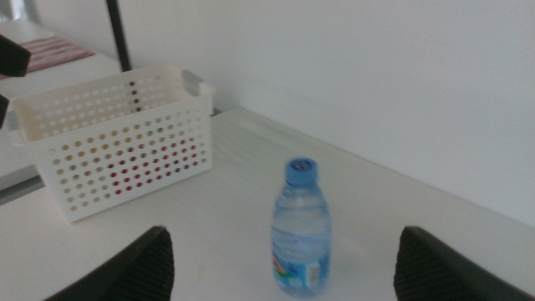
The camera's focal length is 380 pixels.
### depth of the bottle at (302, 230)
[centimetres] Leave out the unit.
36.5

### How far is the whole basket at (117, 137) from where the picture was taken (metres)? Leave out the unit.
0.531

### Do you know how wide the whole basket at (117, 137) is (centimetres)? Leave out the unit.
24.9

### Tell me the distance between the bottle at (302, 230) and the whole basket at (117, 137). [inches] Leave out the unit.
12.2

